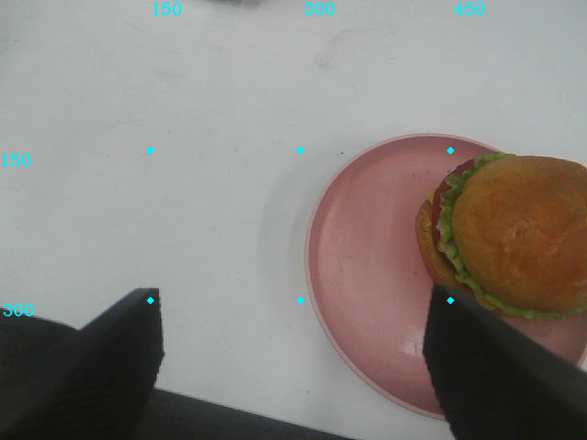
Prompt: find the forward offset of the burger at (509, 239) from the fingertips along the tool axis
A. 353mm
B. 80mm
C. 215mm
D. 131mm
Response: D

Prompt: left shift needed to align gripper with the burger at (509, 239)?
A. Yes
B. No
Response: B

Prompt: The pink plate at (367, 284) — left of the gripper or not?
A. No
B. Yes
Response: A

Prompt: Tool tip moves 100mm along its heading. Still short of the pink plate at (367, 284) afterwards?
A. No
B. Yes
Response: B

